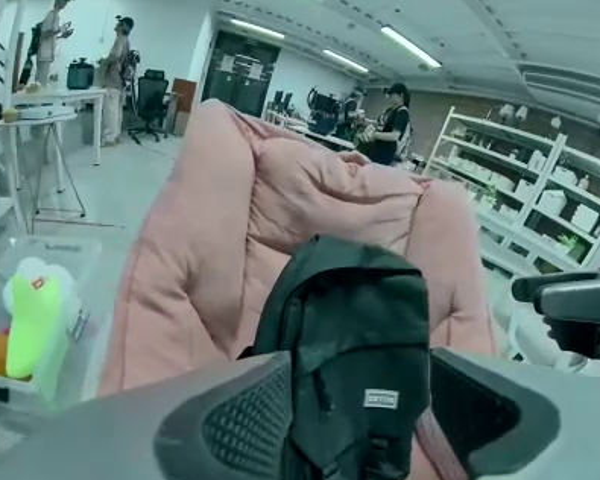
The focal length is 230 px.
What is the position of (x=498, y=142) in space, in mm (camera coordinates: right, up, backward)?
(2957, 1572, -2492)

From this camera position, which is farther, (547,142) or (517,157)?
(517,157)

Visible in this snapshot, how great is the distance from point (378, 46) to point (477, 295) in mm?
5408

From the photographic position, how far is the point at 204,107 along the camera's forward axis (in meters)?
0.373

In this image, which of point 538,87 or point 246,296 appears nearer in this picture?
point 246,296

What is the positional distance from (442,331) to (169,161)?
3.327m

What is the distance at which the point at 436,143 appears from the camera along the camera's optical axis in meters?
3.523

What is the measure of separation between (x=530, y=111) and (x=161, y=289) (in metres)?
4.309

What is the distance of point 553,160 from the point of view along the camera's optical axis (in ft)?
5.438

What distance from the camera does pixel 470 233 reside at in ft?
1.432

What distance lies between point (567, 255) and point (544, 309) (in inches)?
58.01

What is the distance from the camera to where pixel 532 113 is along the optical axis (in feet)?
6.435

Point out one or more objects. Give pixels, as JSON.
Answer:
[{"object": "backpack", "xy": [350, 369]}]

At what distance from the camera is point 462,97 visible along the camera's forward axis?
10.451ft

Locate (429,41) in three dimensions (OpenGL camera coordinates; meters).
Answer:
(1.968, 3.452, -2.739)

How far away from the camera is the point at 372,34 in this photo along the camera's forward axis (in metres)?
3.327

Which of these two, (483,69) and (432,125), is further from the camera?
(432,125)

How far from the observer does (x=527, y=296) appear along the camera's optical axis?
0.151m
